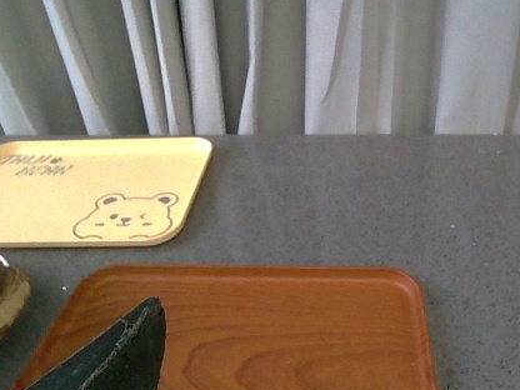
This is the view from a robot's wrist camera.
(1) Fingertips to the wooden tray @ [298, 384]: how far?
Solution: Around 29.0 cm
